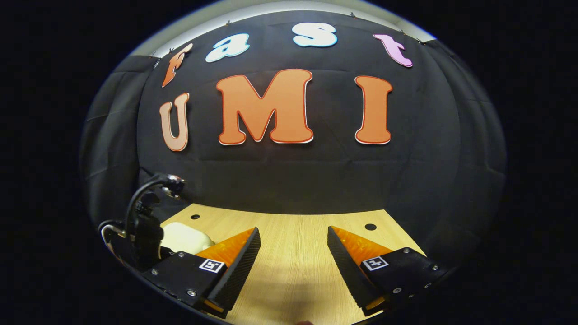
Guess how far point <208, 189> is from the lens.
Somewhere near 60.6 centimeters.

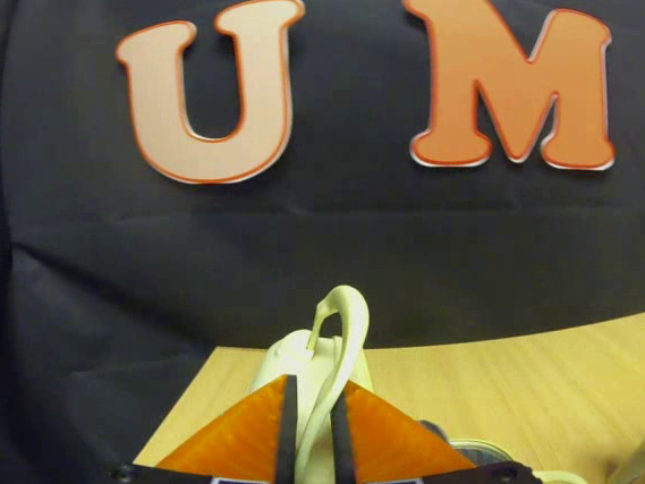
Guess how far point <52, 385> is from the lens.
Somewhere near 60.8 centimeters.

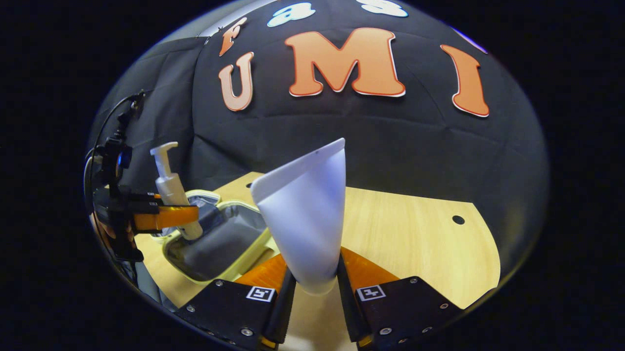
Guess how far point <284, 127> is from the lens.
Somewhere near 54.8 centimeters.

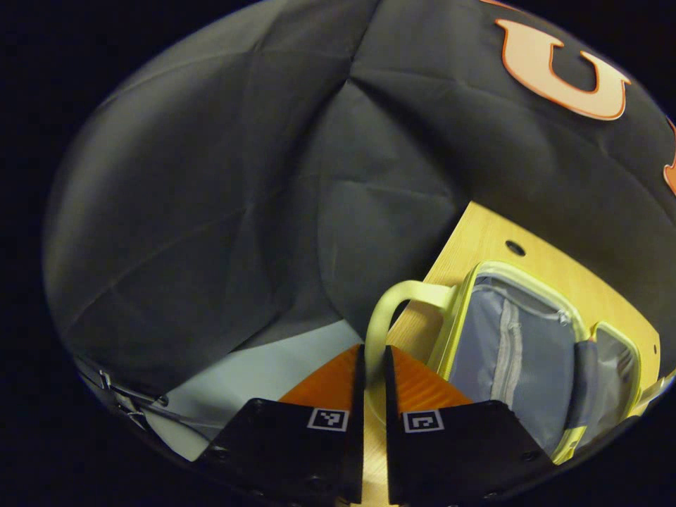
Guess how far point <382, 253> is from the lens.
Somewhere near 68.4 centimeters.

